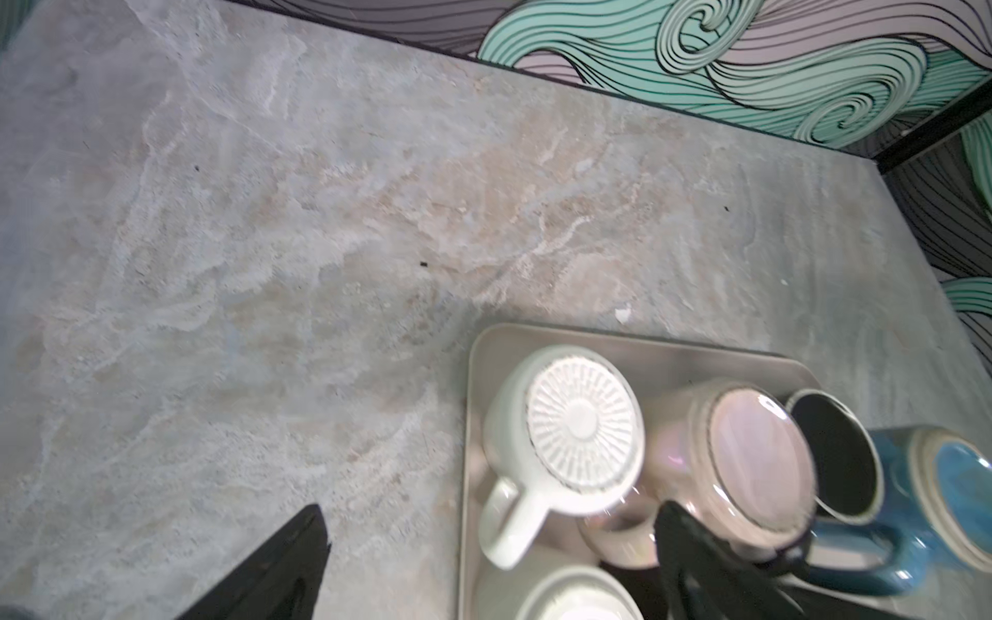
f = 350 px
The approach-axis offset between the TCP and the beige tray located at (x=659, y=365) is 220 mm.
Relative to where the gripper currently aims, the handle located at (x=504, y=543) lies 8 mm to the right and 97 mm down.
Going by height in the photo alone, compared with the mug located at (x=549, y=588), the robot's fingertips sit higher.
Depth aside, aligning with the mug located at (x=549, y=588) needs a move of 32 mm to the right and 114 mm down.
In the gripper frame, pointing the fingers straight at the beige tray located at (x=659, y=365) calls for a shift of 166 mm to the right and 104 mm down.
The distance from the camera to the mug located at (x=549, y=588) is 183 mm.
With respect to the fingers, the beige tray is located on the right.
